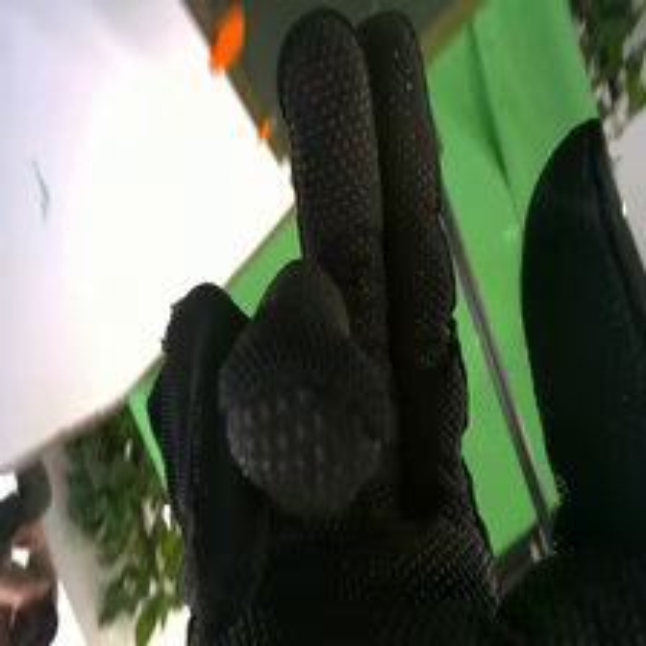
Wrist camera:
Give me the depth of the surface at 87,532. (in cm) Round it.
250 cm
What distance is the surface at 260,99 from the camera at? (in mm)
197 mm
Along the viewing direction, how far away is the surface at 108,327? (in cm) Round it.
26 cm
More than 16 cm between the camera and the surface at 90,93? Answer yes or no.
No
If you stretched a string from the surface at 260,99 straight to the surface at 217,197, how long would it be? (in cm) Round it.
7 cm
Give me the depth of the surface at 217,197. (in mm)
242 mm
